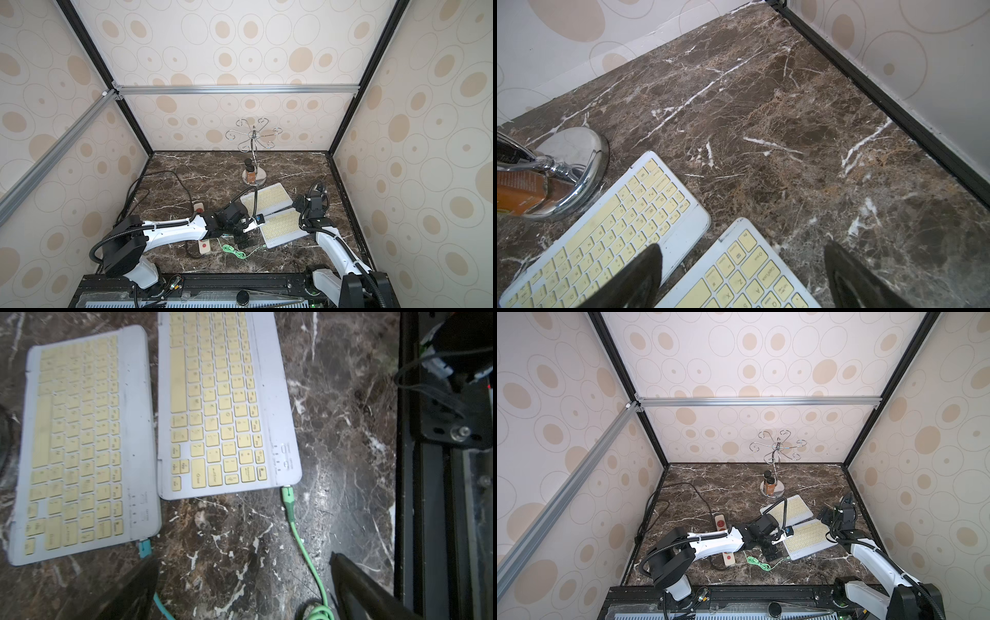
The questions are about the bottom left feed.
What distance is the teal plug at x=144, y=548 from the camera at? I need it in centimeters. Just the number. 16.5
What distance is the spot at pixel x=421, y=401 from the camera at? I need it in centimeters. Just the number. 18.2
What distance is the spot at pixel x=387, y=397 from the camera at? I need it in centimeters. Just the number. 19.7
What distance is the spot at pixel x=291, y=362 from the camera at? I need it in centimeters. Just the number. 21.1
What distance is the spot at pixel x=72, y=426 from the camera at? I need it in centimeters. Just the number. 19.6
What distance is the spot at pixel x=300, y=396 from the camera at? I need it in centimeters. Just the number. 20.1
